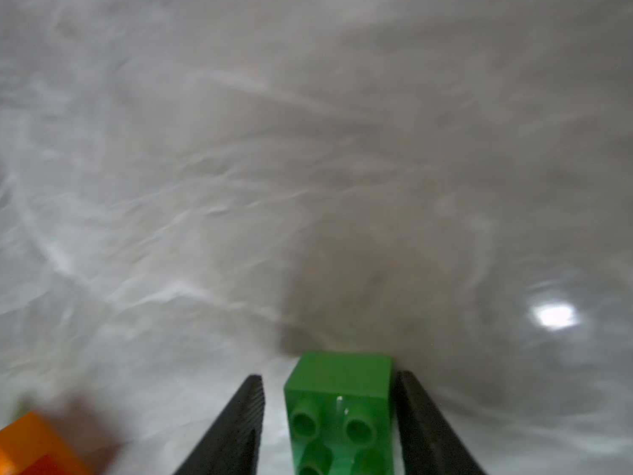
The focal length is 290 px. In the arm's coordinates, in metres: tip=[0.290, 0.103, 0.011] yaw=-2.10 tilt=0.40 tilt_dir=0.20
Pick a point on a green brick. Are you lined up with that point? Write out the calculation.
Green brick: pixel (341, 417)
Spot straight below the gripper: (329, 392)
Offset right in the picture ≈ 0.007 m
Offset up in the picture ≈ 0.004 m
Picture right, in the arm's axes = (cos(yaw), sin(yaw)) = (cos(-2.10), sin(-2.10)) = (-0.505, -0.863)
Picture up, in the arm's axes = (-sin(yaw), cos(yaw)) = (0.863, -0.505)
Move = offset right · picture right + offset up · picture up = 0.007 · (-0.505, -0.863) + 0.004 · (0.863, -0.505) = (0.000, -0.008) m
Goal = tip + move = (0.290, 0.103) + (0.000, -0.008) = (0.290, 0.095) m
Length of the move = √(0.000² + (-0.008)²) = 0.008 m
Lined up (within 0.02 m)? 0.008 < 0.02, so yes
